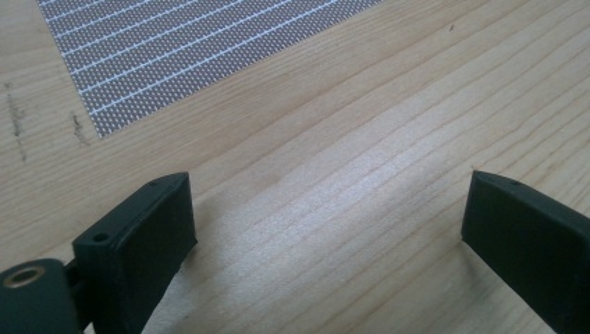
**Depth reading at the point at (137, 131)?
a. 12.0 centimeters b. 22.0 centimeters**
a

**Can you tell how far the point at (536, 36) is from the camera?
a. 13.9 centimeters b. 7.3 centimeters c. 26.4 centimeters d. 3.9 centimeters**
a

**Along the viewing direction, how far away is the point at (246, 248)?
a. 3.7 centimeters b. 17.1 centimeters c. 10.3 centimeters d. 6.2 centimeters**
c

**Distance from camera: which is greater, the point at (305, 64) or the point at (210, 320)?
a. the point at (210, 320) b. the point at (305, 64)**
b

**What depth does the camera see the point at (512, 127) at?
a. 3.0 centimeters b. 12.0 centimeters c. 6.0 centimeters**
b

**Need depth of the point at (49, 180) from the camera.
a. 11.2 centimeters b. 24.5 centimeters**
a

